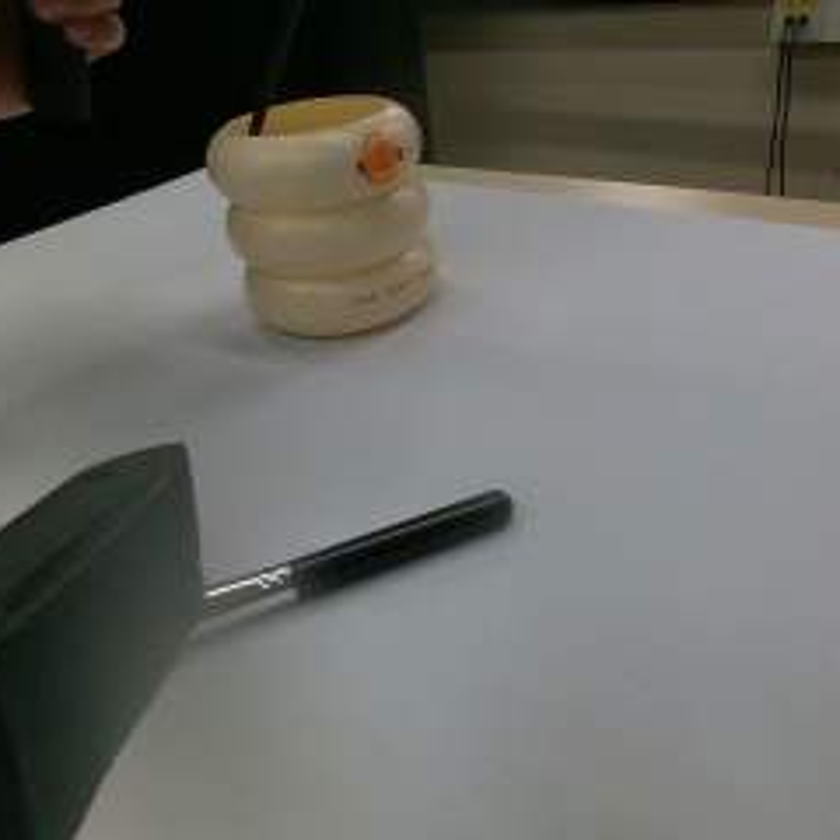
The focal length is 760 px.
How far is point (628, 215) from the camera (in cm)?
48.6
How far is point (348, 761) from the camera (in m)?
0.188
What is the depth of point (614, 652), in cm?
20.7
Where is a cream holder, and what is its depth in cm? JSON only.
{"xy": [327, 215], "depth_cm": 34.6}
